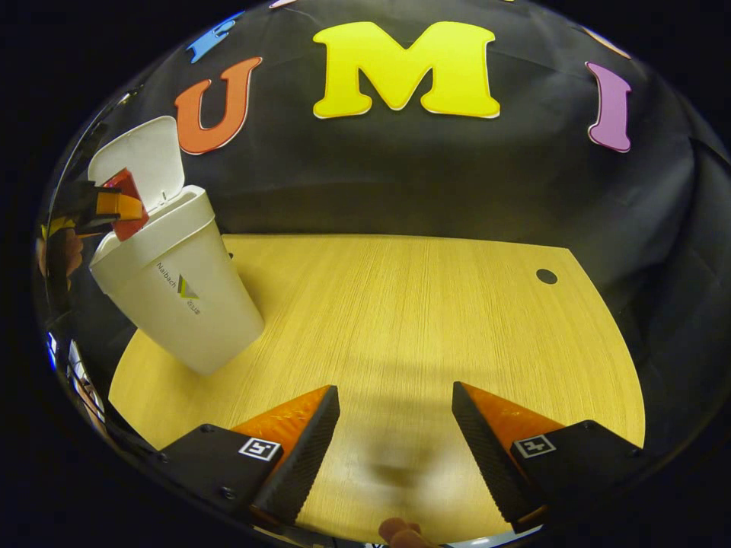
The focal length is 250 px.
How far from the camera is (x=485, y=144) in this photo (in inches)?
14.19

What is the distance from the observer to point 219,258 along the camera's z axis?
0.29 meters

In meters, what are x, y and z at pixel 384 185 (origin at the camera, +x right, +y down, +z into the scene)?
(0.034, -0.209, 0.475)

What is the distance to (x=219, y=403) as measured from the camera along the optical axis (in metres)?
0.29

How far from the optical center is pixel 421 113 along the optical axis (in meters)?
0.34

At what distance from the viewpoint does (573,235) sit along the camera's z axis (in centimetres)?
44.0

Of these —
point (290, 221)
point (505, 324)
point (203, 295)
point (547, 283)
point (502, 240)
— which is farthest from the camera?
point (290, 221)

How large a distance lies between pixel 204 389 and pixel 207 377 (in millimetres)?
26

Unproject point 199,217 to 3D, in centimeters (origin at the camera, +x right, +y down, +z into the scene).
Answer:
(-20.6, -7.9, 23.9)

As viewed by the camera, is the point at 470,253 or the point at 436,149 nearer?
the point at 436,149

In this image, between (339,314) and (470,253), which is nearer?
(339,314)

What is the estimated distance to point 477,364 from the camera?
1.022ft

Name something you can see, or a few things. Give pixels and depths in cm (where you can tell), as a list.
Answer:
- wooden table (403,304): 42.6 cm
- can (129,227)

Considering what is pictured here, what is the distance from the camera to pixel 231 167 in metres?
0.48

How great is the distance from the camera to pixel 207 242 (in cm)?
26.2

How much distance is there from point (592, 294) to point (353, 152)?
2.065ft

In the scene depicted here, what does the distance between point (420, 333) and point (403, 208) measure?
0.31 metres

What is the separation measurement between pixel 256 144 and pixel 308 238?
1.023 feet
